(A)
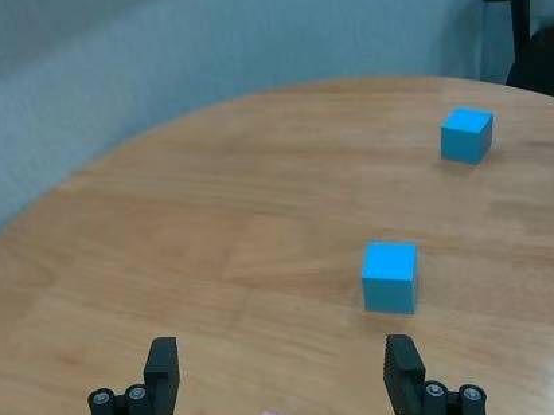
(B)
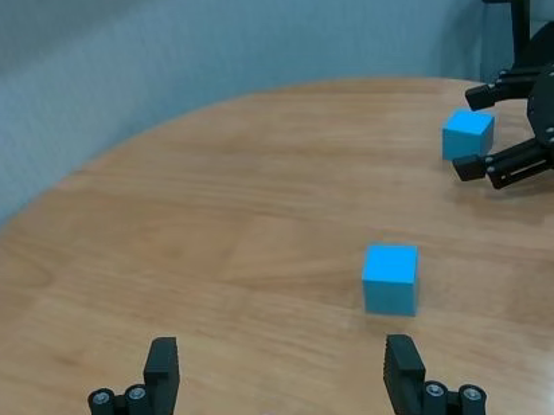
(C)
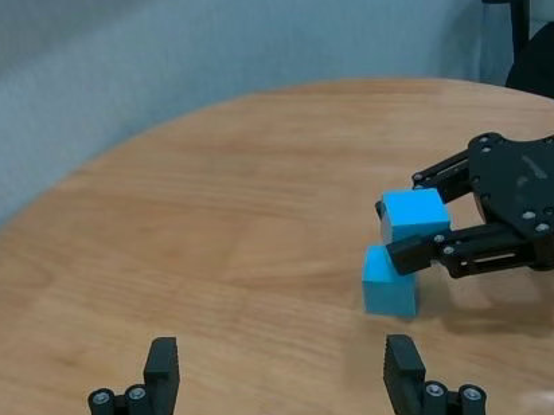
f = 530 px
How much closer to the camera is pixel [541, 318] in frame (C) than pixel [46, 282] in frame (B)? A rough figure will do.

4 inches

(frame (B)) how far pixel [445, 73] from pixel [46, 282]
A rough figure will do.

approx. 43 inches

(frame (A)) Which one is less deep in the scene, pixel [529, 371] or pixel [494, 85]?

pixel [529, 371]

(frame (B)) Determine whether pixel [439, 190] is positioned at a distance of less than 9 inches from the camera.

no

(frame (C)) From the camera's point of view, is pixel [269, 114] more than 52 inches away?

no

